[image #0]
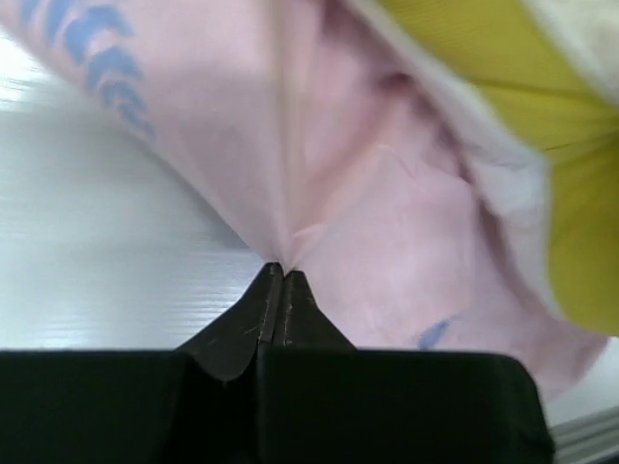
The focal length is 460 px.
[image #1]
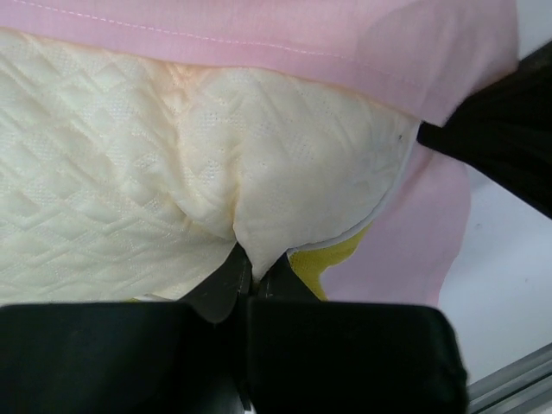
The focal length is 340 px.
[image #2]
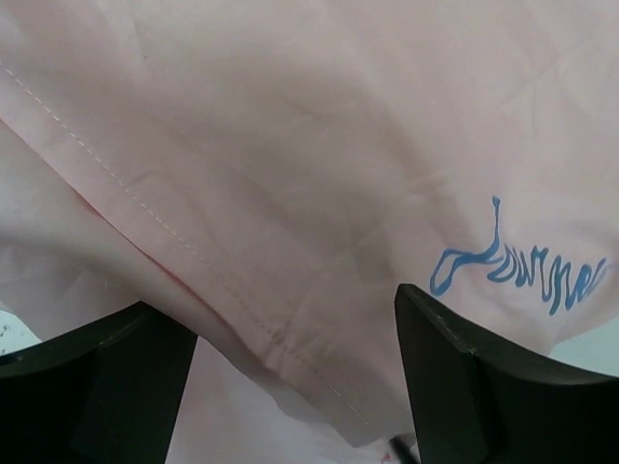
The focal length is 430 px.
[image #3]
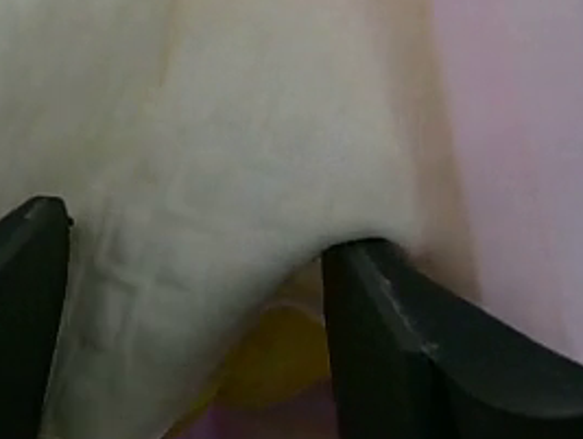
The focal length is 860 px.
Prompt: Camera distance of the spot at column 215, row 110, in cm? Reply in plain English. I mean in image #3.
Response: The estimated depth of the spot at column 215, row 110 from the camera is 13.2 centimetres.

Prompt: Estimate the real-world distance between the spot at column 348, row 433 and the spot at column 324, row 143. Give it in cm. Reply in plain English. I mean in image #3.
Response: The distance from the spot at column 348, row 433 to the spot at column 324, row 143 is 4.2 centimetres.

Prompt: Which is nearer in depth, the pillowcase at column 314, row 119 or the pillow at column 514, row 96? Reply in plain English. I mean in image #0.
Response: Comparing the pillowcase at column 314, row 119 and the pillow at column 514, row 96, the smaller distance from the camera belongs to the pillow.

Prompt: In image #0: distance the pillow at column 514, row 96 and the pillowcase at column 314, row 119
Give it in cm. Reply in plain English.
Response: The pillow at column 514, row 96 and the pillowcase at column 314, row 119 sit about 7.5 centimetres from each other.

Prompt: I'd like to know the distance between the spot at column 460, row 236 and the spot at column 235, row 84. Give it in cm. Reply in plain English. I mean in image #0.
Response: The vector from the spot at column 460, row 236 to the spot at column 235, row 84 has a length of 14.5 centimetres.

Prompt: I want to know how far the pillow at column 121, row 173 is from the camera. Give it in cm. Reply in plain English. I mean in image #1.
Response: The camera is separated from the pillow at column 121, row 173 by 12.7 centimetres.

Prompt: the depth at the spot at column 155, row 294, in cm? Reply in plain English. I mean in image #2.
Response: The camera is separated from the spot at column 155, row 294 by 11.8 centimetres.

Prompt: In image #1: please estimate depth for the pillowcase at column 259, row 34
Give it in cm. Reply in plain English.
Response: By my estimate, the pillowcase at column 259, row 34 is 13.5 centimetres from the camera.

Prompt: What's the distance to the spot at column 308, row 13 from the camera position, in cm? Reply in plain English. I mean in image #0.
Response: Relative to the camera, the spot at column 308, row 13 sits at a depth of 17.0 centimetres.

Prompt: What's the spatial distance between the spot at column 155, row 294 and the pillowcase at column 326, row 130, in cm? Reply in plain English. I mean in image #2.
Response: A straight line from the spot at column 155, row 294 to the pillowcase at column 326, row 130 would be 7.3 centimetres long.

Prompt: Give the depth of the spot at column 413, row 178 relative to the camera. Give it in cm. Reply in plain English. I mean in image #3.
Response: The distance between the lens and the spot at column 413, row 178 is 13.3 centimetres.

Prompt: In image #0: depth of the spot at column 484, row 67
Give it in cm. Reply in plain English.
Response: The depth of the spot at column 484, row 67 is 15.6 centimetres.

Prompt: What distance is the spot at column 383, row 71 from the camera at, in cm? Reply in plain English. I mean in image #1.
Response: Along the camera's viewing axis, the spot at column 383, row 71 is 14.6 centimetres out.

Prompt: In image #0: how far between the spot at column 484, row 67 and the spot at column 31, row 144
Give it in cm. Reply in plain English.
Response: Measured in 3D, the distance from the spot at column 484, row 67 to the spot at column 31, row 144 is 15.6 centimetres.

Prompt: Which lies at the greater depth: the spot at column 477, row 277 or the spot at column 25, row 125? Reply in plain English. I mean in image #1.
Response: Measured from the camera, the farther of the spot at column 477, row 277 and the spot at column 25, row 125 is the spot at column 477, row 277.

